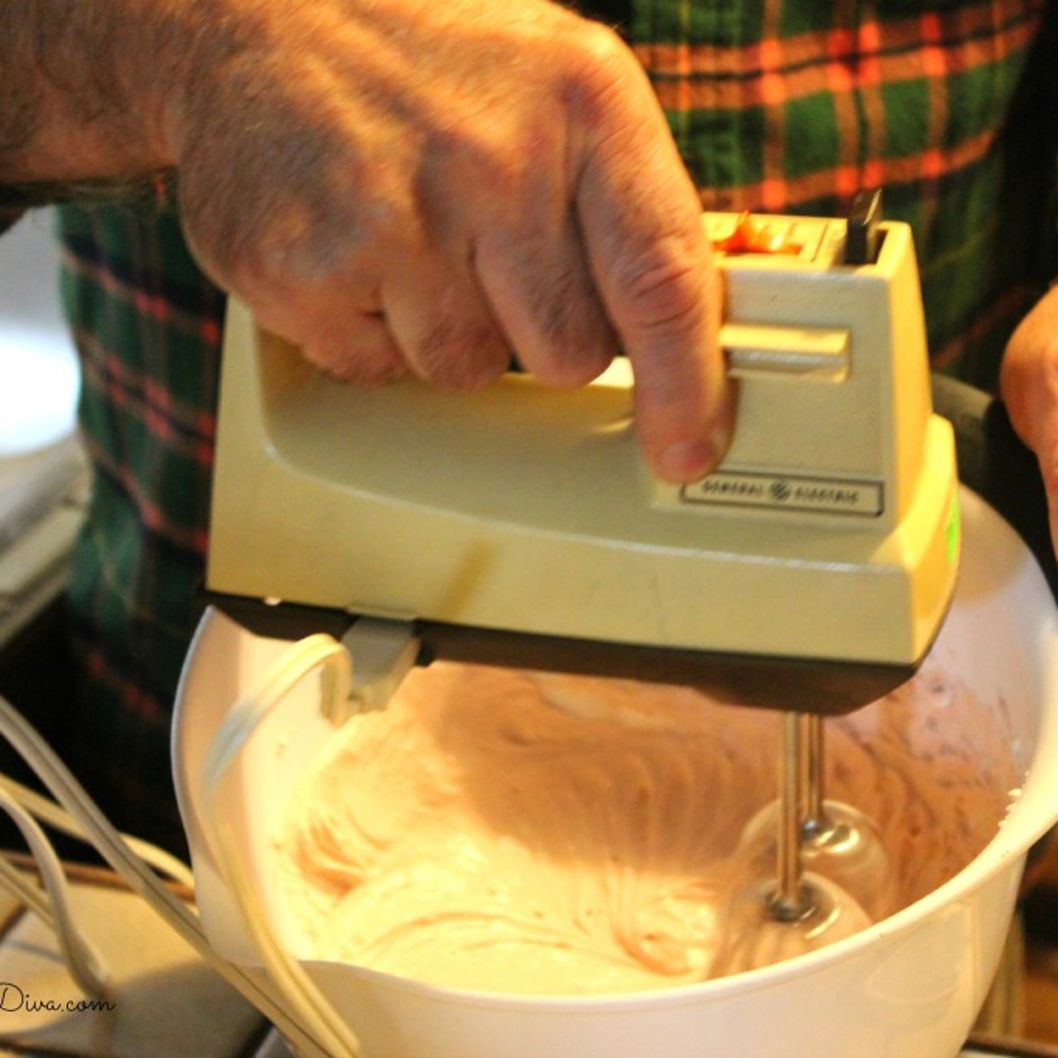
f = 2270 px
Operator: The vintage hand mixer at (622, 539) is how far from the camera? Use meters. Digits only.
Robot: 0.558
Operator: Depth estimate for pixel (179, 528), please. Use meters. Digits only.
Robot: 0.739
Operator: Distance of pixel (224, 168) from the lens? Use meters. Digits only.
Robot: 0.540
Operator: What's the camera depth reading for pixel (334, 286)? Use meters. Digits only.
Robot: 0.542
